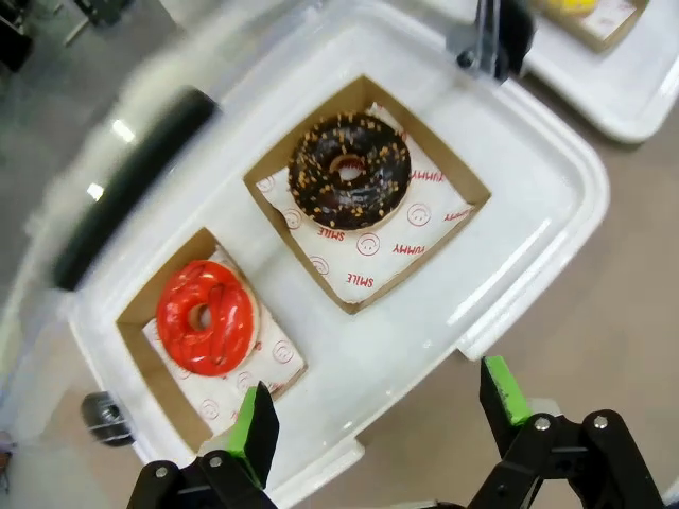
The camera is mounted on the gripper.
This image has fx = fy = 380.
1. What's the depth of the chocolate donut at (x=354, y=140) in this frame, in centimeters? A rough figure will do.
Depth: 27 centimeters.
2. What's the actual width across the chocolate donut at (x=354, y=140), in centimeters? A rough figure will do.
Looks like 9 centimeters.
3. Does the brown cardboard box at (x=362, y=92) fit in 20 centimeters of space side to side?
Yep
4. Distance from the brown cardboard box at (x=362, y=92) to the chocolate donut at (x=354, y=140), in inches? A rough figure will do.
Somewhere around 2 inches.
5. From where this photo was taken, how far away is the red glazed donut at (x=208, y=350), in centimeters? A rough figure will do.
27 centimeters or so.
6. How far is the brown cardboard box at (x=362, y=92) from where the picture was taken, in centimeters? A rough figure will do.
I'd estimate 28 centimeters.
